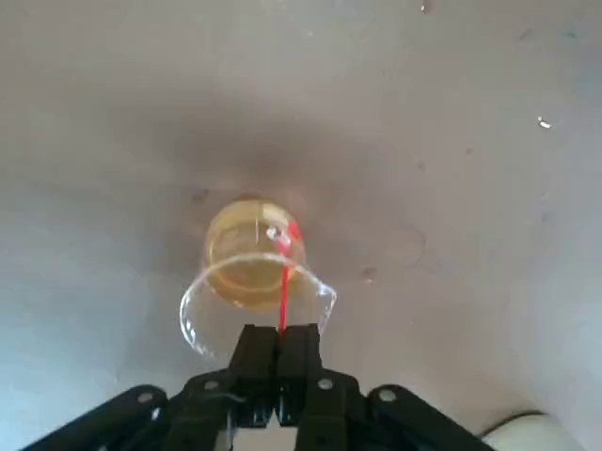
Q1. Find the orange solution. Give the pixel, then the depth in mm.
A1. 245,282, 264 mm

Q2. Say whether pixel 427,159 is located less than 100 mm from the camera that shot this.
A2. No.

